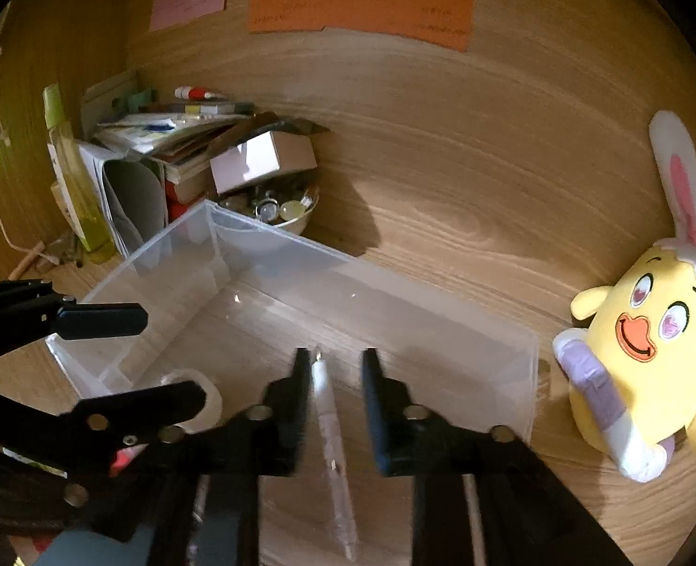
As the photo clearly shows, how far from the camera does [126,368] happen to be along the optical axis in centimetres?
16.0

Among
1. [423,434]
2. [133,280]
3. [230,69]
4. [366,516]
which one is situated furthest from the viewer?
[230,69]

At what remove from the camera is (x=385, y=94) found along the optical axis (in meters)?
0.20

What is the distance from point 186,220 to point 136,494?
0.623 feet

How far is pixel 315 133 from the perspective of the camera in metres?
0.25

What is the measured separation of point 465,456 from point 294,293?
0.585ft

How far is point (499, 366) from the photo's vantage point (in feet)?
0.57

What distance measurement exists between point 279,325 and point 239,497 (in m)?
0.18

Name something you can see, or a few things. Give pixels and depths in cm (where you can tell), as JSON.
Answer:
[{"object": "white pen", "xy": [334, 453], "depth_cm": 15.7}, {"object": "yellow chick plush", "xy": [641, 351]}]

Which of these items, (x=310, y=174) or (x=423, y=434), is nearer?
(x=423, y=434)

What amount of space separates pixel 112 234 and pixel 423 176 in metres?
0.33

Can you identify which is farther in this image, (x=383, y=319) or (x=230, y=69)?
(x=230, y=69)

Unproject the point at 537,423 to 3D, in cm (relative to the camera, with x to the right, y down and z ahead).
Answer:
(15.9, 11.5, 17.9)

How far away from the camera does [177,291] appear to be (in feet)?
0.65

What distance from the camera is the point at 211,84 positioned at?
24.3 centimetres

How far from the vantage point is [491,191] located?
0.720ft

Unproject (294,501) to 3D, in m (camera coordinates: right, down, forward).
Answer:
(-0.030, 0.130, 0.133)

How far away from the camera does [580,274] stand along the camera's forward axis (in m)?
0.22
